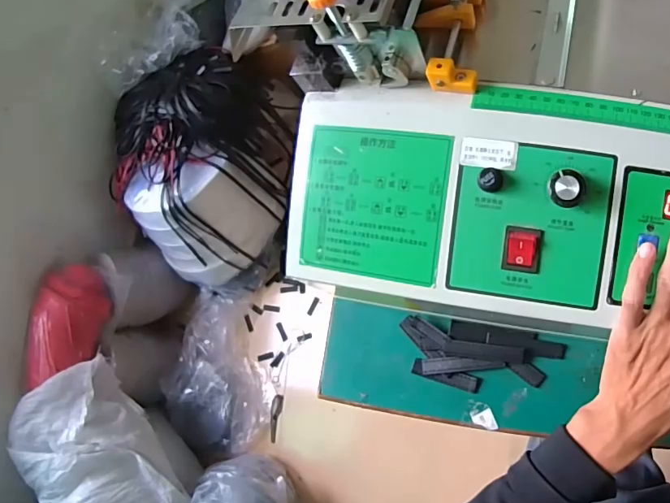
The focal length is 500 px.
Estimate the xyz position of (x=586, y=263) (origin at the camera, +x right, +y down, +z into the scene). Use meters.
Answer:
(0.169, 0.008, 0.307)

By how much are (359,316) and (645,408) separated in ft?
0.99

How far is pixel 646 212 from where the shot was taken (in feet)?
0.94

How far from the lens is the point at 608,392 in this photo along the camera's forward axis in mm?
296

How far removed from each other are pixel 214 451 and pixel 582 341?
110.7cm

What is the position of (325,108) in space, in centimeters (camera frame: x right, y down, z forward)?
(-1.2, -11.2, 38.9)

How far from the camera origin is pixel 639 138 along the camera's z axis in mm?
283

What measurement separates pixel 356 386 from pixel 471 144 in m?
0.28

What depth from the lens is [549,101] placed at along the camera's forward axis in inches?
12.34

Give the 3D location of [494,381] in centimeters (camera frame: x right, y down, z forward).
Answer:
(14.7, 12.4, 44.3)

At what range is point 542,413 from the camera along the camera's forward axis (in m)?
0.42

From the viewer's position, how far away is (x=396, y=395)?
1.581 ft

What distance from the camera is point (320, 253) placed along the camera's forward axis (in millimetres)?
399

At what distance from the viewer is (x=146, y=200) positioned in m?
1.11

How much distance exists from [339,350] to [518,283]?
23.9 cm

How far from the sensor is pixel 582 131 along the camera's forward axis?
30.1 centimetres

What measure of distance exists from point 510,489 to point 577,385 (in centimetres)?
14.8
